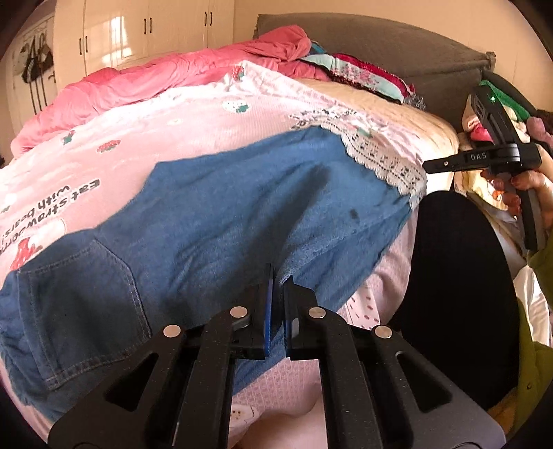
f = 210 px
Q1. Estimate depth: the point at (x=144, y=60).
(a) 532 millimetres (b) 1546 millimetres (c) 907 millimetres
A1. b

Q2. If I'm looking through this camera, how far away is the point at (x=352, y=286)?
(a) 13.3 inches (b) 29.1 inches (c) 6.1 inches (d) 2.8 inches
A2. c

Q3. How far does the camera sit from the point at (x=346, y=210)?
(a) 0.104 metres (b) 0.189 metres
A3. b

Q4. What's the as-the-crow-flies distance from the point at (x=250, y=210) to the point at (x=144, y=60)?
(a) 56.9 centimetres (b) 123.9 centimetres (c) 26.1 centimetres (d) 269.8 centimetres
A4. d

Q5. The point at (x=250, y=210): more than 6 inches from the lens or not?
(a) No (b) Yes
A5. b

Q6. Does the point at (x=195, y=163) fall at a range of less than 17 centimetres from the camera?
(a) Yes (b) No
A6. b

